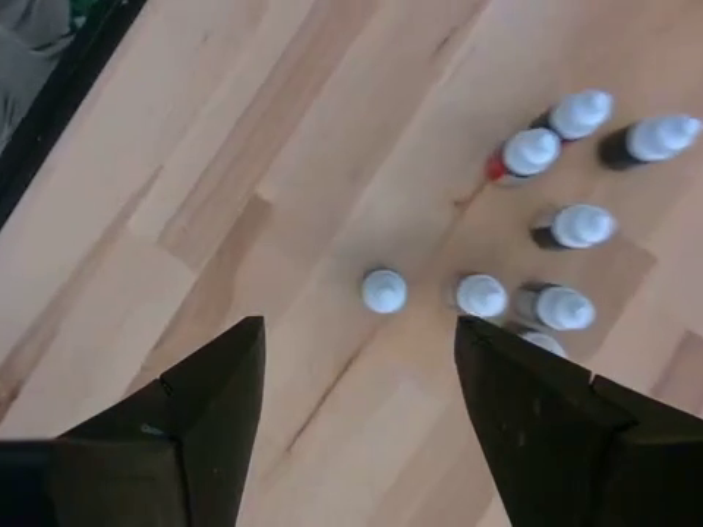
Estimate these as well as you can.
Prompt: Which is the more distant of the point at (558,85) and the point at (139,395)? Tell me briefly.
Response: The point at (558,85) is the more distant one.

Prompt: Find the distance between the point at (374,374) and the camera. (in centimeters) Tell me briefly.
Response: 23.0 centimetres from the camera.

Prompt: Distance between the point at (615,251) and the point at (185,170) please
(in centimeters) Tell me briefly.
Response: 20.9 centimetres

